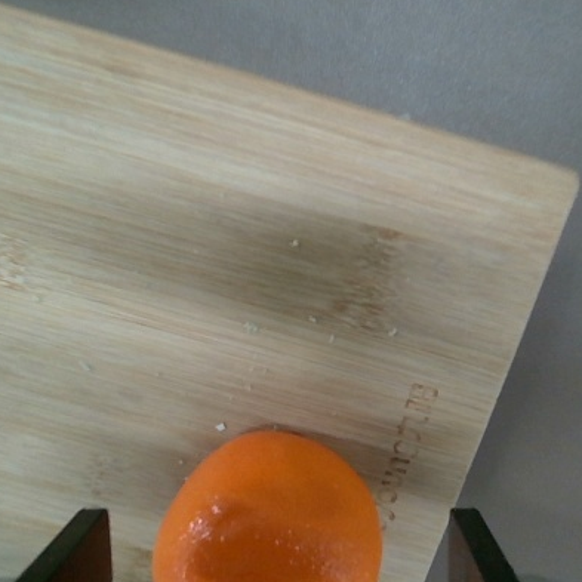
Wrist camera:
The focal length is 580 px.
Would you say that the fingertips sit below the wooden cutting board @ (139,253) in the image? yes
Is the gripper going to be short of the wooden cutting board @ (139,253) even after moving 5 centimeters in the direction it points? no
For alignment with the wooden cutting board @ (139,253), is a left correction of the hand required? yes
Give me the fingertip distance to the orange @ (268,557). 1.1 centimeters
